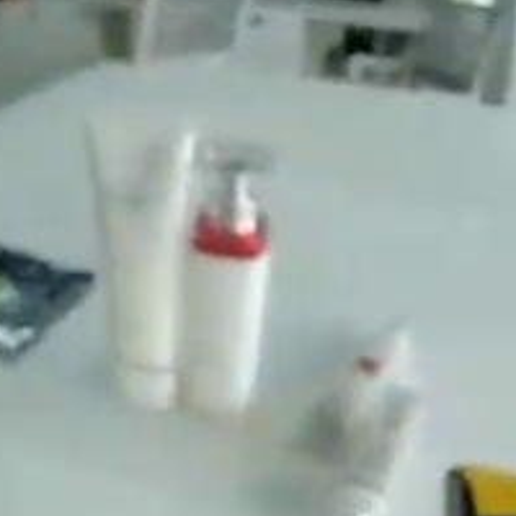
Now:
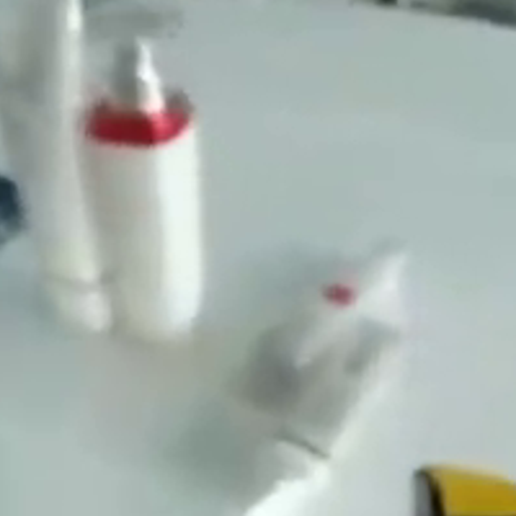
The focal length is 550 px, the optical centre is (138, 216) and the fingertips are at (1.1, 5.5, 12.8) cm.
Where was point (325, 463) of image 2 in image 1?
[384, 500]
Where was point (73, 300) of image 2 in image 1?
[142, 381]
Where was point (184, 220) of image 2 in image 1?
[254, 316]
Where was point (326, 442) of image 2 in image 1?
[382, 484]
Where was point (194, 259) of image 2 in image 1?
[254, 345]
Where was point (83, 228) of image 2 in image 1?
[169, 323]
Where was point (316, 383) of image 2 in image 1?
[361, 439]
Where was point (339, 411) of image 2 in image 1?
[386, 460]
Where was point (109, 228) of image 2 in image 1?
[193, 324]
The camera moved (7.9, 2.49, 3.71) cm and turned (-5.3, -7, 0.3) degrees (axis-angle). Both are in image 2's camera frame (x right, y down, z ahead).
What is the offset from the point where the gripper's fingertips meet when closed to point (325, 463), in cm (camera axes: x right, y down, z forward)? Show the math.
Match in image 1: (384, 500)
Lens distortion: too large to triangulate
Depth ≈ 18.7 cm
Right of the camera ≈ 7.2 cm
Down from the camera ≈ 9.5 cm
From the fingertips = (right, down, depth) - fingertips = (7.2, 9.5, 18.7) - (1.1, 5.5, 12.8) = (6.1, 4.0, 5.9) cm
Would the fingertips close on that exact spot? no
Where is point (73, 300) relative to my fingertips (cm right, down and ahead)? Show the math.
Match in image 1: (142, 381)
Lens distortion: small
With the camera's turn undone = (142, 381) rotated by (5.3, 7, -0.3) degrees = (209, 328)
Parallax in x = 209 - 73 = 136 px
Pixels from centre = 209 - 138 = 71 px
Depth = (focal length * move right - pixels from centre * move ahead) / parallax = (550 * 7.9 - 71 * 3.71) / 136 = (4345 - 263.41) / 136 = 4081.59 / 136 = 30.0 cm
Right of the camera = (x - centre x) * depth / focal length = (73 - 138) * 30.0 / 550 = -3.5 cm
Down from the camera = (y - centre y) * depth / focal length = (300 - 216) * 30.0 / 550 = 4.6 cm
From the fingertips = (right, down, depth) - fingertips = (-3.5, 4.6, 30.0) - (1.1, 5.5, 12.8) = (-4.6, -0.9, 17.2) cm
Would the fingertips close on that exact spot? no
